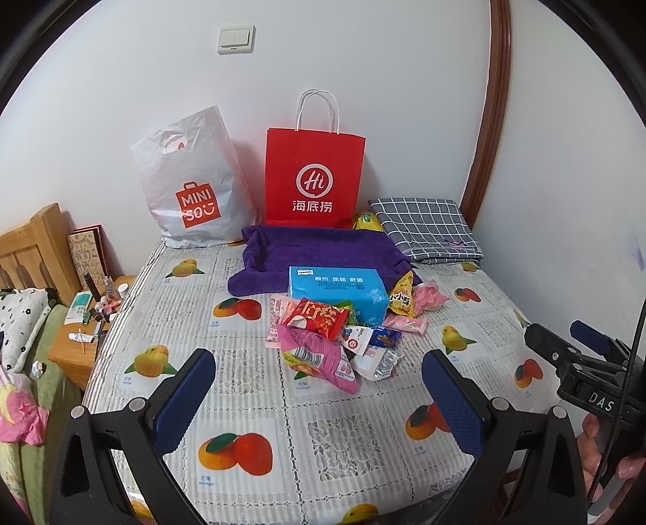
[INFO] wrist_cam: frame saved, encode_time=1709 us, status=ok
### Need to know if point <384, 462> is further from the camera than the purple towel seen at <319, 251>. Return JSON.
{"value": false}

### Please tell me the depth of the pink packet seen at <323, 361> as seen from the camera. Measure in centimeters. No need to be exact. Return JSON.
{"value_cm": 27}

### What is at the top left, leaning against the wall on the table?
It is a white plastic bag with a red logo.

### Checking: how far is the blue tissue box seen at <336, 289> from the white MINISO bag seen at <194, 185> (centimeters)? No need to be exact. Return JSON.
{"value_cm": 37}

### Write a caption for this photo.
Snack packets and shopping bags sit on a fruit-patterned tablecloth in front of a robotic gripper.

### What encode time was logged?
The logged encode time was 1709 us.

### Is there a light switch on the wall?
Yes, there is a white switch on the wall.

